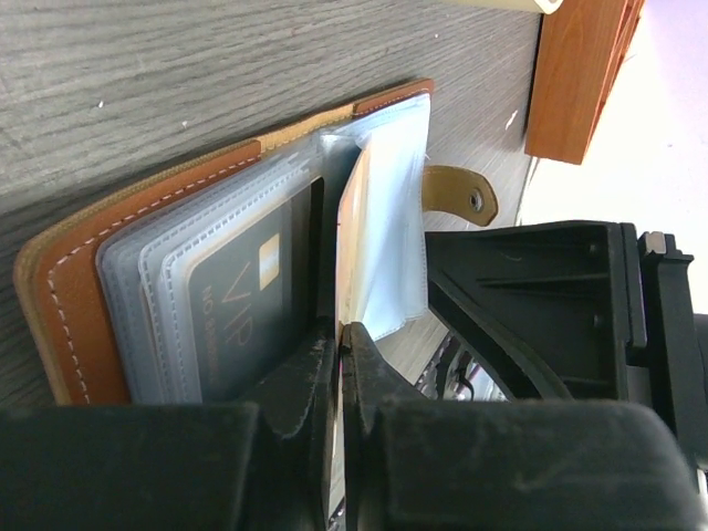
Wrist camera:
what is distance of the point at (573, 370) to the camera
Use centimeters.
17.4 cm
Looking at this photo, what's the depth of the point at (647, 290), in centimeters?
17.6 cm
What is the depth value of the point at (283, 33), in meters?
0.108 m
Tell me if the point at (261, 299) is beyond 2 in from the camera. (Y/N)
Y
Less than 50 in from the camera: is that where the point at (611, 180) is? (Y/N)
Y
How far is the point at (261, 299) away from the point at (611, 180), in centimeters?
65.6 cm
